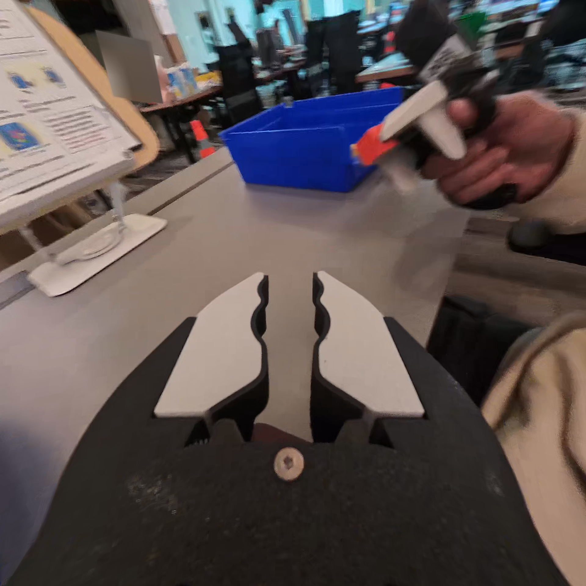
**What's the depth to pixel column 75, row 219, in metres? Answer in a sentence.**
The camera sees pixel column 75, row 219 at a depth of 1.436 m.

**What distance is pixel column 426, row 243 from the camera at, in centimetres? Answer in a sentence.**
Pixel column 426, row 243 has a depth from the camera of 29.4 cm.

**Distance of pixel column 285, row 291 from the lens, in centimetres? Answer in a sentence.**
Relative to the camera, pixel column 285, row 291 sits at a depth of 28.7 cm.

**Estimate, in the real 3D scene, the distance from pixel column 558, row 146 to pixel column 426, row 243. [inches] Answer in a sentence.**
The vector from pixel column 558, row 146 to pixel column 426, row 243 has a length of 5.0 in.

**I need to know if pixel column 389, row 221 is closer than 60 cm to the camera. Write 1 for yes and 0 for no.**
1

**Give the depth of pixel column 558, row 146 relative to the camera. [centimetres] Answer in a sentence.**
From where the picture was taken, pixel column 558, row 146 is about 21.7 cm away.

